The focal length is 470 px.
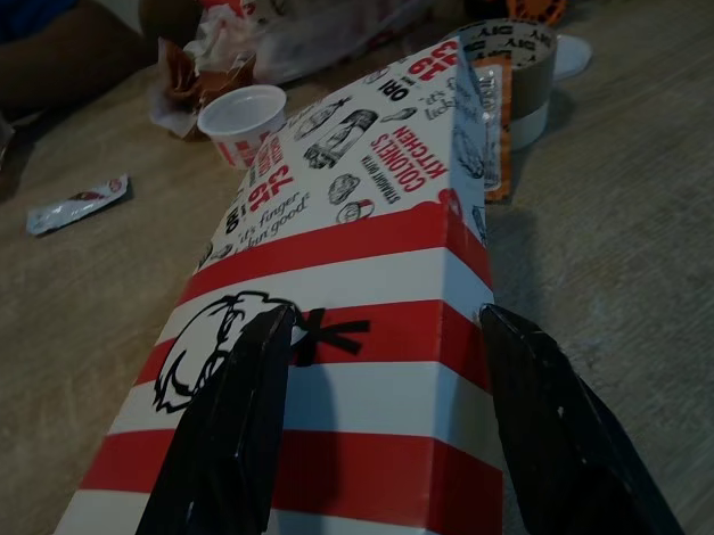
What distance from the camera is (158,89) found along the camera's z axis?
0.431 meters

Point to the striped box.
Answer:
(357,271)

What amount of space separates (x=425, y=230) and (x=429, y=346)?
0.037 meters

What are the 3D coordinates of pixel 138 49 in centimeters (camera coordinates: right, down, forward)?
(-26.3, -26.3, 55.4)

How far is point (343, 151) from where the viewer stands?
0.575 feet

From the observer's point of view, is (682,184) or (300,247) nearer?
(300,247)

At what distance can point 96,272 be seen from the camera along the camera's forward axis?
0.314 m

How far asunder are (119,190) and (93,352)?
0.528 feet

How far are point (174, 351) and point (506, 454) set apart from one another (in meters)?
0.110

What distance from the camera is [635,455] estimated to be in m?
0.067

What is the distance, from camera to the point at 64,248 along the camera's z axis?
13.38 inches

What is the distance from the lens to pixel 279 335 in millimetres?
101

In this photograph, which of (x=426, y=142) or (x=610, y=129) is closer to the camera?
(x=426, y=142)

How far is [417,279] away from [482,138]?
3.39 inches

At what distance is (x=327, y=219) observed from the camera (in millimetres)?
151

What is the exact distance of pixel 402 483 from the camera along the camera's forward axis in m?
0.087

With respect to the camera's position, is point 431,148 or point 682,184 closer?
point 431,148

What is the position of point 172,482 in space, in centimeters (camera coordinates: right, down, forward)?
(-2.6, 3.0, 6.5)
